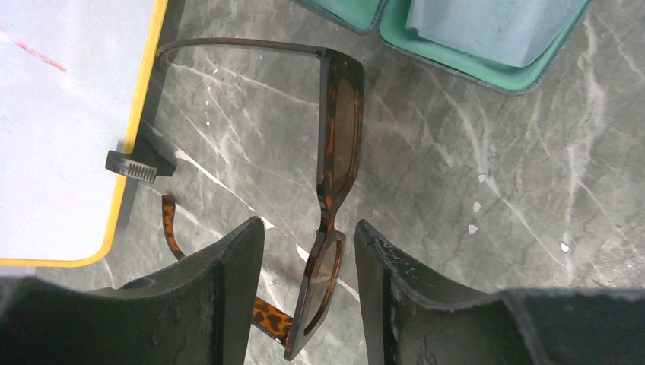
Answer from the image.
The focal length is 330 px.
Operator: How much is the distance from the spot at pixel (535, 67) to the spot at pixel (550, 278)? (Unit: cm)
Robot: Roughly 8.8 centimeters.
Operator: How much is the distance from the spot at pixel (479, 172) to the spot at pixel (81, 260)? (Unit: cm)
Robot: Roughly 29.1 centimeters.
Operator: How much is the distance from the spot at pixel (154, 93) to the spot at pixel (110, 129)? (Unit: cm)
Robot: Roughly 4.1 centimeters.
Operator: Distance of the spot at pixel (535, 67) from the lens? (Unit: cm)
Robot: I'd say 11.7 centimeters.
